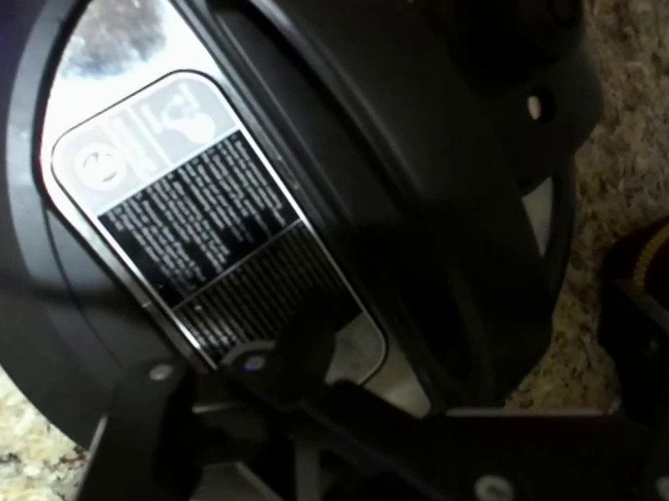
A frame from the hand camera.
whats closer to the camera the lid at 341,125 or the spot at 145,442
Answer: The spot at 145,442
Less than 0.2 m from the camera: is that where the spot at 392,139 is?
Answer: Yes
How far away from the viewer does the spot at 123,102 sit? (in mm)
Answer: 135 mm
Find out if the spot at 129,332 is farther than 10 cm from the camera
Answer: Yes
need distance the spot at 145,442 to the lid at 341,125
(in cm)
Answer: 8.2 cm
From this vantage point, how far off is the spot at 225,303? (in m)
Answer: 0.144 m
